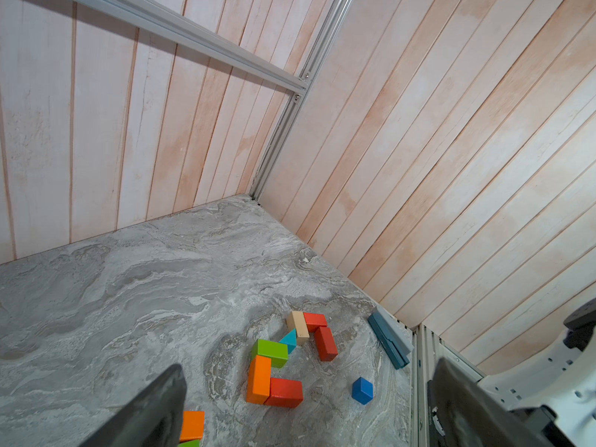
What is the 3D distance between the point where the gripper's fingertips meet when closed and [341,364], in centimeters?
50.8

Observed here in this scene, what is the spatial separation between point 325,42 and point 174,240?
63.5cm

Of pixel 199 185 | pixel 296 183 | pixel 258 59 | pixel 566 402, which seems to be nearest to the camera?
pixel 566 402

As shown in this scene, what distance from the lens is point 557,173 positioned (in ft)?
1.947

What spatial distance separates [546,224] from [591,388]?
539 mm

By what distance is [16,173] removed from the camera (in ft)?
1.108

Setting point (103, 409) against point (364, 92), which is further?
point (364, 92)

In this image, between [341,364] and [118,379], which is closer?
[118,379]

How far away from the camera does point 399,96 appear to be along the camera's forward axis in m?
0.688

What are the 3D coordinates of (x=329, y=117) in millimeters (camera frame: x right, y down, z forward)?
(99, -307, 778)

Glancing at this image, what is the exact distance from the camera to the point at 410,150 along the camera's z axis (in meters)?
0.711

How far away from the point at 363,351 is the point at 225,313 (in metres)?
0.341

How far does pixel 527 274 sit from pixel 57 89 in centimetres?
104.5

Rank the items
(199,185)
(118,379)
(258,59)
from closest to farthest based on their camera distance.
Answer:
(118,379), (258,59), (199,185)

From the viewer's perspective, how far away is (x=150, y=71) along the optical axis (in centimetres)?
40.7

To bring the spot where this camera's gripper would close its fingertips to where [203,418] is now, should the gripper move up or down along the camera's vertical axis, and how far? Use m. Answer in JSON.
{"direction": "down", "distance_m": 0.187}

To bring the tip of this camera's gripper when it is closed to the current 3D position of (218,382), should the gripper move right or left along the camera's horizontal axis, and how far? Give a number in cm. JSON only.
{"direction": "left", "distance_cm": 12.9}

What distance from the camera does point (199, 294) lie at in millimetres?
498

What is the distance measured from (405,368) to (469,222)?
42.0cm

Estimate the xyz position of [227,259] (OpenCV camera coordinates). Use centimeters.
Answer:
(-16.7, 8.2, 60.5)

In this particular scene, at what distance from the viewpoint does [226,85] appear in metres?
0.553

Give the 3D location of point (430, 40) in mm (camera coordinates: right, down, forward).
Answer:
(339, -436, 631)

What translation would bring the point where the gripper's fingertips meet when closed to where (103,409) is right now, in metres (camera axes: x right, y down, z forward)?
(-0.243, 0.163, 0.220)

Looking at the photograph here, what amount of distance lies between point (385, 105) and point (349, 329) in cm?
58.6

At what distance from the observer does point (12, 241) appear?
37.6cm

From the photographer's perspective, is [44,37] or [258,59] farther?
[258,59]

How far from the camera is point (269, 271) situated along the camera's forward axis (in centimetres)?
64.4
